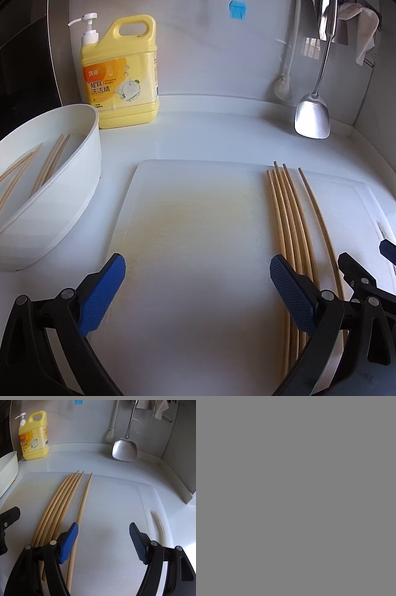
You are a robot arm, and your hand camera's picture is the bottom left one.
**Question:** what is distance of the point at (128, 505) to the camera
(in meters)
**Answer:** Around 0.172 m

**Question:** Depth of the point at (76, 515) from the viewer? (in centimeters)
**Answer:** Around 14.7 cm

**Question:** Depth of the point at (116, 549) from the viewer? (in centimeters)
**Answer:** Around 11.6 cm

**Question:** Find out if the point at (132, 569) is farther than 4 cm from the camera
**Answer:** Yes

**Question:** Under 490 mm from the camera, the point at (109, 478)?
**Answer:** Yes

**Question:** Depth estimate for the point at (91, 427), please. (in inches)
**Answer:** Around 11.9 in

